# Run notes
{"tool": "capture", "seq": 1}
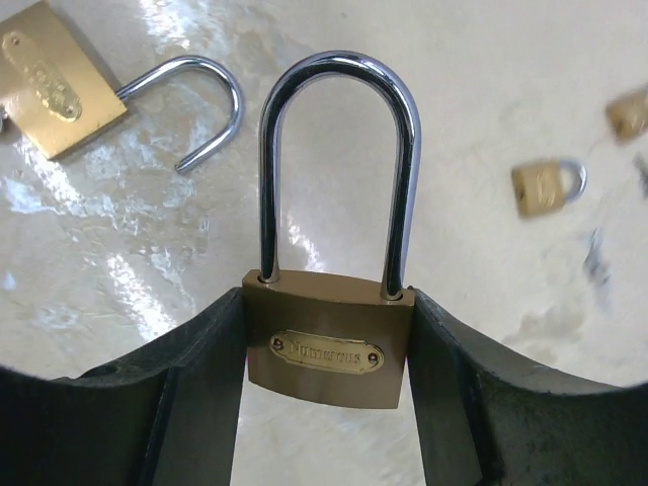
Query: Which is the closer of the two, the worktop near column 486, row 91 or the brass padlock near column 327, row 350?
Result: brass padlock
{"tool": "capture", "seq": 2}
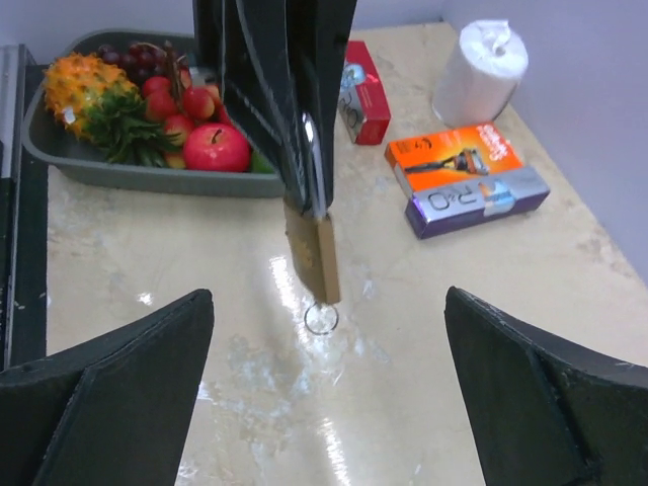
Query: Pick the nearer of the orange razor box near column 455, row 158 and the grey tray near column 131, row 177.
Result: grey tray
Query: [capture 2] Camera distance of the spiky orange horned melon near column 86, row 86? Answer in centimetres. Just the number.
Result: 45.6
